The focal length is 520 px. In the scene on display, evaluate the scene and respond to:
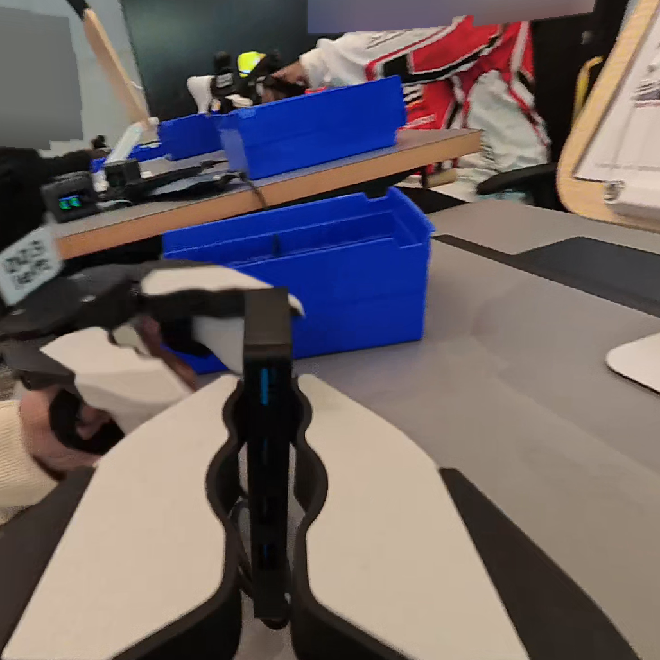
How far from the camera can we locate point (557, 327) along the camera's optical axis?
49.5 cm

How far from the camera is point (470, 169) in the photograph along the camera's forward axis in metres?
1.430

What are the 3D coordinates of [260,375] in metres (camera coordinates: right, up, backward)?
(-0.016, -0.011, -0.110)

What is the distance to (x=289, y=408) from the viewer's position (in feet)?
0.378

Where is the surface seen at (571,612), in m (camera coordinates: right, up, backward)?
(0.032, -0.039, -0.068)

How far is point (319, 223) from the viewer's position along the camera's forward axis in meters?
0.650

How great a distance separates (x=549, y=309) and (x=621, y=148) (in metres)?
0.182

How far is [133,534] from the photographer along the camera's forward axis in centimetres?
7.2

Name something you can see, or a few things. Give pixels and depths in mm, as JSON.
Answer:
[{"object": "black USB hub", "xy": [267, 338], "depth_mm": 111}, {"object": "blue bin", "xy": [321, 271], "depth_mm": 461}]

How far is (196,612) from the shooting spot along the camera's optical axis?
2.40 inches

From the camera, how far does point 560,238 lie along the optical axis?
0.715 meters

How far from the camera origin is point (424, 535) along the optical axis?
0.078 metres
